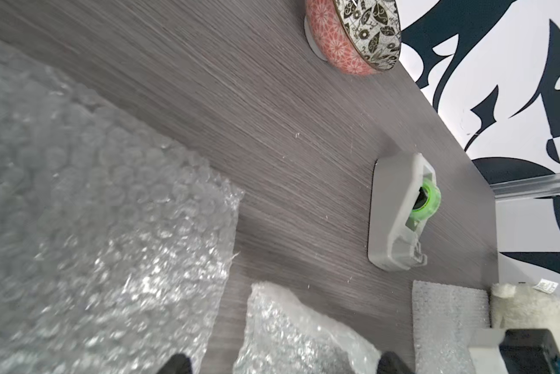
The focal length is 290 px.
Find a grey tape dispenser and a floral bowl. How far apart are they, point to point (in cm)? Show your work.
Grey tape dispenser: pixel (401, 213), depth: about 29.6 cm
Floral bowl: pixel (354, 16), depth: about 30.2 cm
Offset in the image plane: about 19.7 cm
Depth offset = 30.2 - 29.6 = 0.6 cm
Total distance = sqrt(offset in the image plane^2 + depth offset^2) = sqrt(19.7^2 + 0.6^2) = 19.7 cm
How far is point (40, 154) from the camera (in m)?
0.128
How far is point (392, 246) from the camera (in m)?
0.295
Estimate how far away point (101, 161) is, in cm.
14.6
